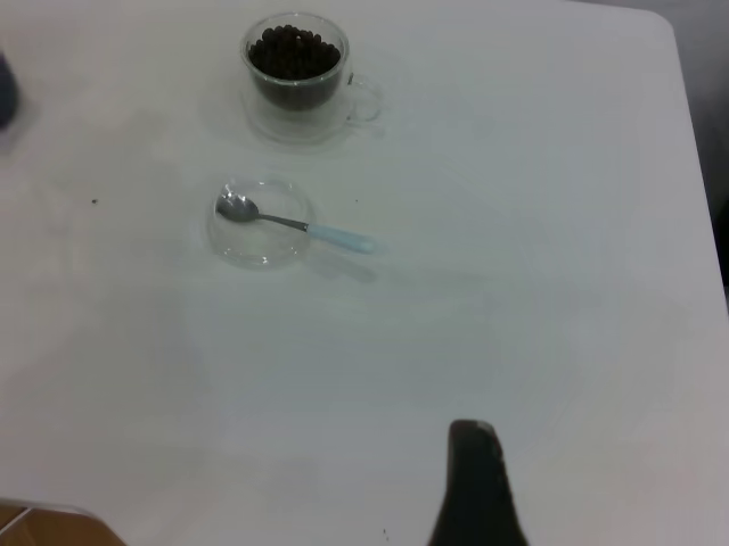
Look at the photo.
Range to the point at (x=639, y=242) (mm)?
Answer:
568
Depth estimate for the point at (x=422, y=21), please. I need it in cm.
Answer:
70.1
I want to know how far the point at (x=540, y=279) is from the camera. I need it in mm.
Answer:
547
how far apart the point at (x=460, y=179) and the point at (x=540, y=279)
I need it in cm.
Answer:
11.4
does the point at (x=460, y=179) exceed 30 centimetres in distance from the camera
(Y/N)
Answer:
Y.
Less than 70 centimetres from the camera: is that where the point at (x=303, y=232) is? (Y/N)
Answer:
Y.
